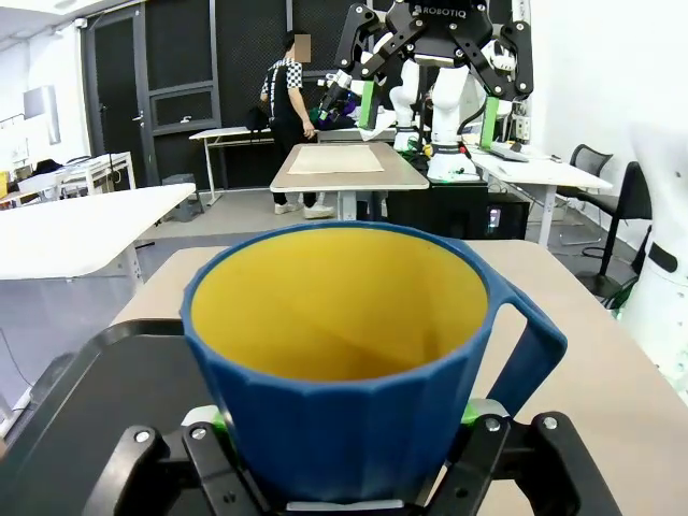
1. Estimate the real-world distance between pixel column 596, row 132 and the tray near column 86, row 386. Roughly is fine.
411 cm
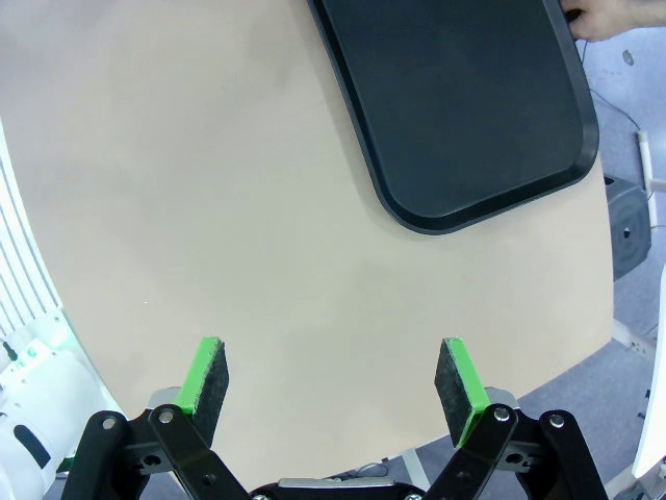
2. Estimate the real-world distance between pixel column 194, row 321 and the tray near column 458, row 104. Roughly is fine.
32 cm
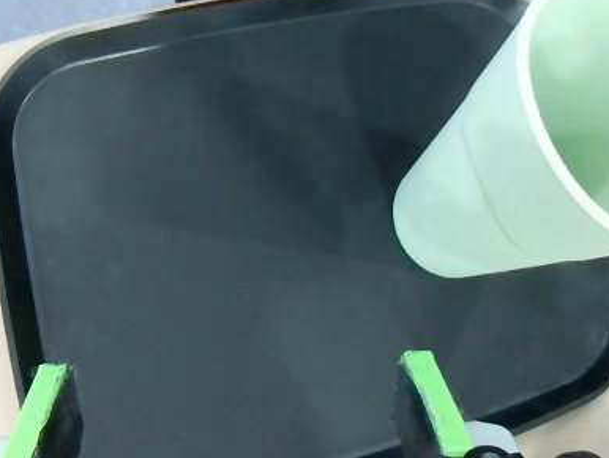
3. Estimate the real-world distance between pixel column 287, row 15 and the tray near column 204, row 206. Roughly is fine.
12 cm
